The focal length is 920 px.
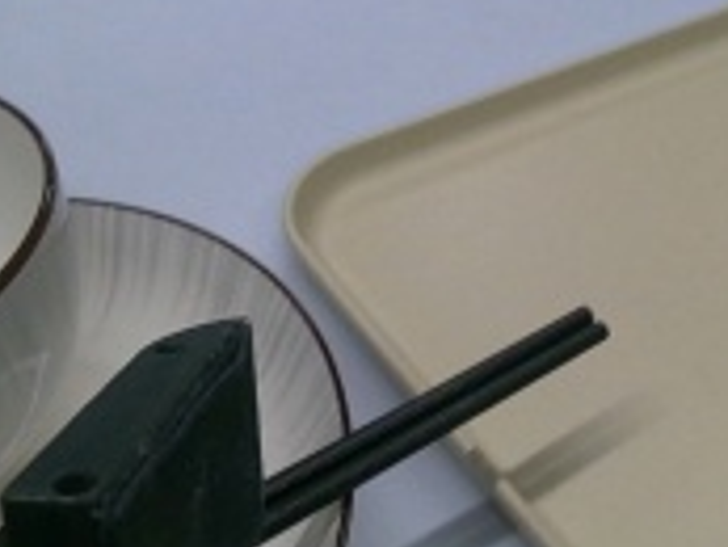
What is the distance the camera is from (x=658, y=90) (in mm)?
316

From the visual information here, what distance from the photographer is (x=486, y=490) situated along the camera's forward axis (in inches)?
7.91

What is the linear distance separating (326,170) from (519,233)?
61 millimetres

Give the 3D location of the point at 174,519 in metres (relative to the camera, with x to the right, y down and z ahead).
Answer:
(-0.016, 0.021, 0.078)

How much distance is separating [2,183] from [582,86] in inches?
7.60

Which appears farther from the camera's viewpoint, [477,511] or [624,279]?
[624,279]

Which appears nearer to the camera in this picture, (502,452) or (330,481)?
(330,481)

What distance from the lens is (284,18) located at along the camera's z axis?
0.373 metres

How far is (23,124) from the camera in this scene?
0.628 ft

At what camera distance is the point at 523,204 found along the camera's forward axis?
0.896 feet

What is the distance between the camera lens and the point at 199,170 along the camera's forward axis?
11.79 inches

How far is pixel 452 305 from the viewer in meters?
0.243

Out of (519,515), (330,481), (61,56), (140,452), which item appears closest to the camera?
(140,452)

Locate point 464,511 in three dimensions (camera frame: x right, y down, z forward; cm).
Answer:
(2.2, 5.2, 19.8)

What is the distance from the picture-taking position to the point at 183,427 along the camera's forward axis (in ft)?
0.262

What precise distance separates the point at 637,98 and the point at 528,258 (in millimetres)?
94

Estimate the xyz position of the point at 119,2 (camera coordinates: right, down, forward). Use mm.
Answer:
(-98, -110, 393)

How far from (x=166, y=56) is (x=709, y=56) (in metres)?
0.201

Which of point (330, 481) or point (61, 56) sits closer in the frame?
point (330, 481)

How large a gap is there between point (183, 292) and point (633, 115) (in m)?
0.165

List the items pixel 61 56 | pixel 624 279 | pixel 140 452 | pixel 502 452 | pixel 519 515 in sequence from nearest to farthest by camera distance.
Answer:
pixel 140 452 → pixel 519 515 → pixel 502 452 → pixel 624 279 → pixel 61 56

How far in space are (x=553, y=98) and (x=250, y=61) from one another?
11.5cm

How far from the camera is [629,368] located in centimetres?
22.2
